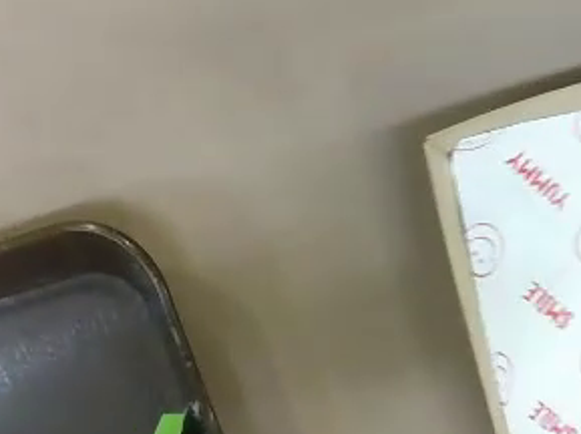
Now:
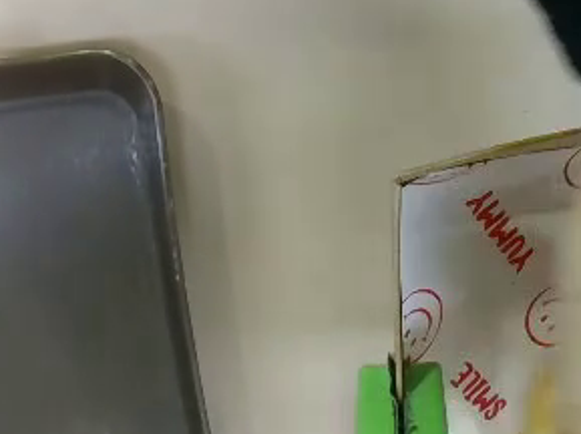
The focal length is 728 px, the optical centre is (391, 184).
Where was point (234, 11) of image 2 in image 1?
[239, 134]
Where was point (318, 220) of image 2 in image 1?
[412, 386]
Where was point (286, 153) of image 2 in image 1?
[351, 310]
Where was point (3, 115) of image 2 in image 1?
out of view
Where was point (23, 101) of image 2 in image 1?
out of view
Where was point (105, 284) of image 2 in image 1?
out of view
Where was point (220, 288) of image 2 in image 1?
out of view
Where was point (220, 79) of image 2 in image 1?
[241, 229]
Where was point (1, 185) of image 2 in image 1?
out of view
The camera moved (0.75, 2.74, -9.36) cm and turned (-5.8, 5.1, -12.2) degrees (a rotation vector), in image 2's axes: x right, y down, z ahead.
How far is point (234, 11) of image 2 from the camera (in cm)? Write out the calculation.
Same point in image 1: (239, 134)
Lens distortion: too large to triangulate
Depth ≈ 33.3 cm
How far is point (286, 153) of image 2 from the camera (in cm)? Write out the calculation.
Same point in image 1: (351, 310)
Lens distortion: small
Without the rotation = (351, 310) rotated by (5.8, -5.1, 12.2) degrees = (269, 218)
Shift in y = 218 − 153 = 65 px
Pixels from centre = 218 − 184 = 34 px
Depth = (focal length × move down − pixels from centre × move ahead) ÷ shift = (728 × 2.74 − 34 × (-9.36)) ÷ 65 = (1994.72 − (-318.24)) ÷ 65 = 2312.96 ÷ 65 = 35.6 cm
